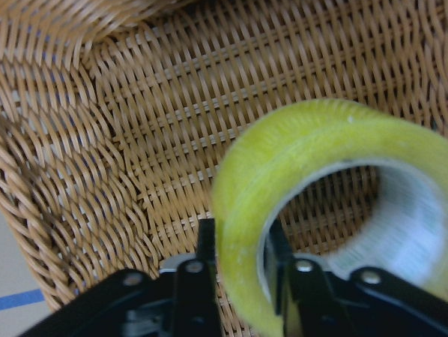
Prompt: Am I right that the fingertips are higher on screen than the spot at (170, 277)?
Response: yep

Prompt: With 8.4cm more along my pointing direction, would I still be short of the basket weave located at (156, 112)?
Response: nope

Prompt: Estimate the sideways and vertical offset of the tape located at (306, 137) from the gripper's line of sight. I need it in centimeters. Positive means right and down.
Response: 2.6, -4.8

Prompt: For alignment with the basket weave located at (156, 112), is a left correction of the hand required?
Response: yep

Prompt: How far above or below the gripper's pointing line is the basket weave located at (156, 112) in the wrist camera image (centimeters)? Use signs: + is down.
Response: -5.3

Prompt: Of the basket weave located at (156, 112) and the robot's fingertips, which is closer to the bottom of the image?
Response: the robot's fingertips

